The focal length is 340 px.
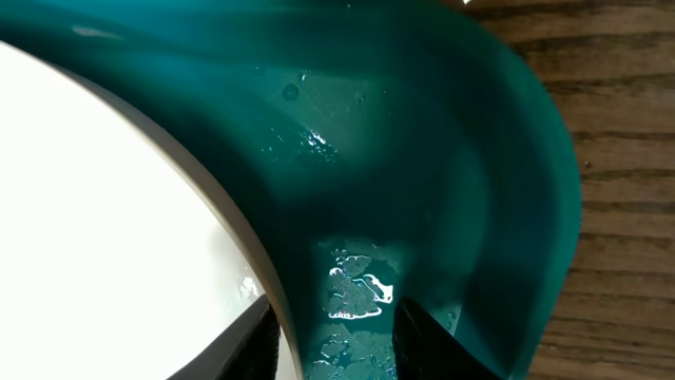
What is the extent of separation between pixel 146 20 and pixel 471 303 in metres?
0.107

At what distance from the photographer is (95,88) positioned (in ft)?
0.286

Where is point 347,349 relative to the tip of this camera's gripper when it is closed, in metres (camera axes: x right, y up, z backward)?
(0.004, -0.015, -0.011)

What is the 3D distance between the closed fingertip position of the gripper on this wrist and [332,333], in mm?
13

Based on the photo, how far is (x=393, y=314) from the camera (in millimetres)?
100

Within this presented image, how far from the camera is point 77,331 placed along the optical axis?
0.394ft

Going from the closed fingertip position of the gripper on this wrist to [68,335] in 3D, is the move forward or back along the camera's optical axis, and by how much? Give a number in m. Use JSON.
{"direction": "forward", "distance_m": 0.027}

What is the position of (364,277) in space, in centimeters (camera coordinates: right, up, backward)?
(0.8, -2.5, -9.7)

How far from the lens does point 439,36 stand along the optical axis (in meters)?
0.071

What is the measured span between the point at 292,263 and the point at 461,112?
0.060 m

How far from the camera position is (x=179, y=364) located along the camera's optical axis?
0.119m

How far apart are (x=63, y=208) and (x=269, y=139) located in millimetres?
68

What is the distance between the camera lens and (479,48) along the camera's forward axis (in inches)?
2.80

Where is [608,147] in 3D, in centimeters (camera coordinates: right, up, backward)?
(6.3, 1.0, -7.8)

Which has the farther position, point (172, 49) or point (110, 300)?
point (110, 300)

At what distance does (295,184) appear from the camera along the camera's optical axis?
0.091 m

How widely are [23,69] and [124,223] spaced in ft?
0.150

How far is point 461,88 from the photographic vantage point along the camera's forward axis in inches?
2.96

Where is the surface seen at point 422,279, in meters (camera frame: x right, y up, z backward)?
(0.024, -0.025, -0.095)

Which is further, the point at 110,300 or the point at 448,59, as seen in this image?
the point at 110,300

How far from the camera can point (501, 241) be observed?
84 mm

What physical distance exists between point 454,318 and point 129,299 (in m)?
0.102

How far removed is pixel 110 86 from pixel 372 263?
0.084 metres

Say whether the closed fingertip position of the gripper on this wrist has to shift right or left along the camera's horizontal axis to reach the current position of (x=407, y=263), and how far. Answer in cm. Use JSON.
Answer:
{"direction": "right", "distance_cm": 2.0}

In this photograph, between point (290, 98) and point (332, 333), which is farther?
point (332, 333)
